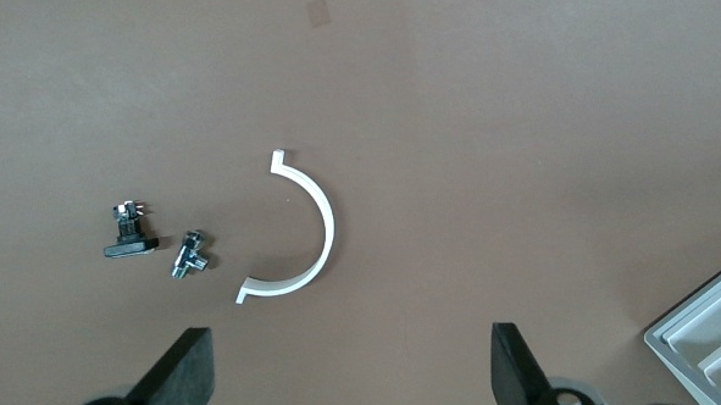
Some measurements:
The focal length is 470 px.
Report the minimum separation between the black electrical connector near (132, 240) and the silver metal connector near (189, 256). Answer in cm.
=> 3.0
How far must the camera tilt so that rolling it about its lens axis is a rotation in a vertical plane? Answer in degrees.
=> 76
